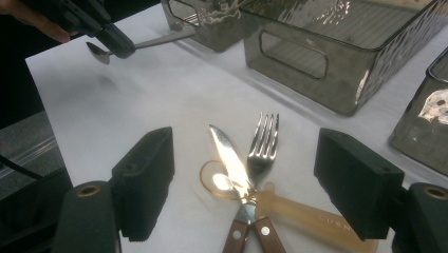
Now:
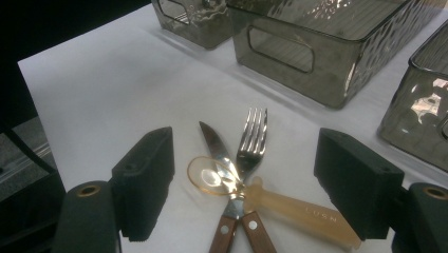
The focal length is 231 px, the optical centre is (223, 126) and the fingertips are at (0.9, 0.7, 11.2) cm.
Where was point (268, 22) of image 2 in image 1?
[281, 27]
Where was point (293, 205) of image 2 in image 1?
[306, 212]
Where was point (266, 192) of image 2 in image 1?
[279, 198]
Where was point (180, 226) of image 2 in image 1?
[191, 229]
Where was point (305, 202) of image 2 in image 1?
[318, 210]
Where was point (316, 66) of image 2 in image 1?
[328, 73]
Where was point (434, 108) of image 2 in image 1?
out of view
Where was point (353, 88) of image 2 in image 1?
[365, 95]
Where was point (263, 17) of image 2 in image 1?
[276, 22]
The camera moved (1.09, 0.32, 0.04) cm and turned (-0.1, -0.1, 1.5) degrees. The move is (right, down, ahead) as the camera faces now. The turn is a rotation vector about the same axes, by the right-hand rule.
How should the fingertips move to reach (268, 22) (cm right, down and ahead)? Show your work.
In image 1: (281, 27)
Lens distortion: small
With the camera's turn undone = (281, 27) rotated by (0.1, 0.1, -1.5) degrees = (279, 25)
Disparity in x = 279 - 268 = 11 px
Pixels from centre = 279 - 223 = 56 px
Depth = (focal length × move right - pixels from centre × move ahead) / disparity = (231 × 1.09 - 56 × 0.04) / 11 = (251.79 - 2.24) / 11 = 249.55 / 11 = 22.7 cm
Right of the camera = (x - centre x) × depth / focal length = (268 - 223) × 22.7 / 231 = 4.4 cm
Down from the camera = (y - centre y) × depth / focal length = (22 - 126) × 22.7 / 231 = -10.2 cm
From the fingertips = (right, down, depth) - fingertips = (4.4, -10.2, 22.7) - (0.9, 0.7, 11.2) = (3.5, -10.9, 11.5) cm
Between the fingers? no
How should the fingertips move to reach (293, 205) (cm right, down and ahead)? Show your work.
In image 1: (306, 212)
Lens distortion: small
With the camera's turn undone = (306, 212) rotated by (0.1, 0.1, -1.5) degrees = (309, 209)
Disparity in x = 309 - 293 = 16 px
Pixels from centre = 309 - 223 = 86 px
Depth = (focal length × move right - pixels from centre × move ahead) / disparity = (231 × 1.09 - 86 × 0.04) / 16 = (251.79 - 3.44) / 16 = 248.35 / 16 = 15.5 cm
Right of the camera = (x - centre x) × depth / focal length = (293 - 223) × 15.5 / 231 = 4.7 cm
Down from the camera = (y - centre y) × depth / focal length = (205 - 126) × 15.5 / 231 = 5.3 cm
From the fingertips = (right, down, depth) - fingertips = (4.7, 5.3, 15.5) - (0.9, 0.7, 11.2) = (3.8, 4.6, 4.3) cm
Between the fingers? no
